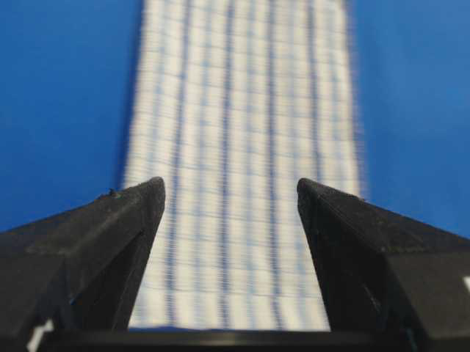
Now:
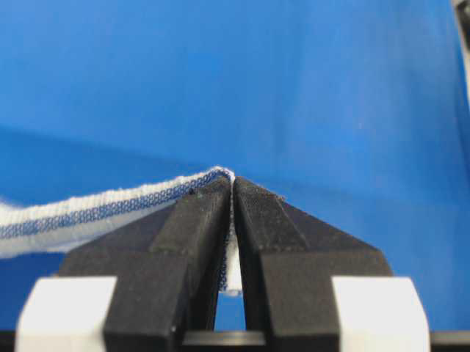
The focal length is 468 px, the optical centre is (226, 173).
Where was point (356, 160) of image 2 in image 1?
out of view
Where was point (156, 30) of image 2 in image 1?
out of view
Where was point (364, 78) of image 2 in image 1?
out of view
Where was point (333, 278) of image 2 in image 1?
on the gripper
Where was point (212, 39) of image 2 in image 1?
out of view
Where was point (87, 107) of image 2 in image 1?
out of view
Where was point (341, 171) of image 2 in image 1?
out of view
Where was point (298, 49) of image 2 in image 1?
out of view
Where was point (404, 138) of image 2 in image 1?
out of view
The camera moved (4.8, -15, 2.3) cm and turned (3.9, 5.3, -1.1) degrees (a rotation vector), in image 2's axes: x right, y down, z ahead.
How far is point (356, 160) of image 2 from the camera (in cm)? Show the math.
Match in image 1: out of view, so can't triangulate
Depth ≈ 37.1 cm
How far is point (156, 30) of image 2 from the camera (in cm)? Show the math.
Match in image 1: out of view, so can't triangulate
Depth ≈ 36.9 cm
